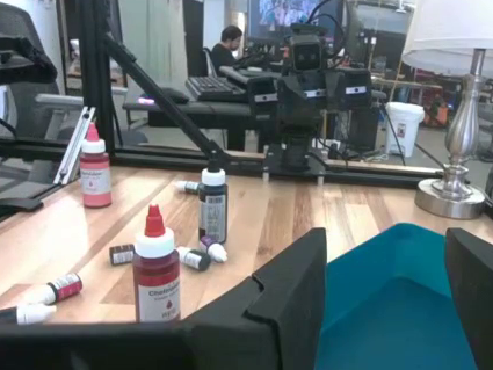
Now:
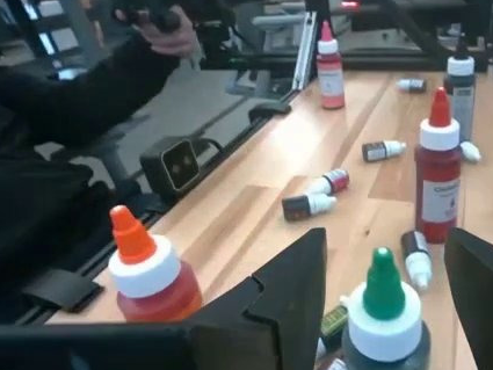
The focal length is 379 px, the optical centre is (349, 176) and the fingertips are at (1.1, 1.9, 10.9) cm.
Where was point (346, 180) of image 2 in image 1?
[77, 286]
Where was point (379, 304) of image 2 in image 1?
out of view
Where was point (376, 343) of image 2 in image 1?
out of view
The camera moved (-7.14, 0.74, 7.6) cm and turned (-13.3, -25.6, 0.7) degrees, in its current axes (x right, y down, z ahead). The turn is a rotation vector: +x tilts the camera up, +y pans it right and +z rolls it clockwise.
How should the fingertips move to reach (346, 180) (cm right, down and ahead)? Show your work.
In image 1: (77, 286)
Lens distortion: small
Corrected for the turn = (77, 286) rotated by (13.3, 25.6, -0.7) degrees = (287, 185)
Parallax in x = 287 - 346 = -59 px
Pixels from centre = 287 - 349 = -62 px
Depth = (focal length * move right - pixels from centre * move ahead) / parallax = (379 * (-7.14) - (-62) * 7.6) / (-59) = (-2706.06 - (-471.2)) / (-59) = -2234.86 / (-59) = 37.9 cm
Right of the camera = (x - centre x) * depth / focal length = (346 - 349) * 37.9 / 379 = -0.3 cm
Down from the camera = (y - centre y) * depth / focal length = (180 - 176) * 37.9 / 379 = 0.4 cm
From the fingertips = (right, down, depth) - fingertips = (-0.3, 0.4, 37.9) - (1.1, 1.9, 10.9) = (-1.4, -1.5, 27.0) cm
Between the fingers? no
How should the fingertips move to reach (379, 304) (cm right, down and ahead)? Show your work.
In image 1: out of view, so can't triangulate
Depth: about 12.8 cm
Right of the camera = (x - centre x) * depth / focal length = (379 - 349) * 12.8 / 379 = 1.0 cm
Down from the camera = (y - centre y) * depth / focal length = (304 - 176) * 12.8 / 379 = 4.3 cm
From the fingertips = (right, down, depth) - fingertips = (1.0, 4.3, 12.8) - (1.1, 1.9, 10.9) = (-0.1, 2.4, 1.9) cm
Between the fingers? no
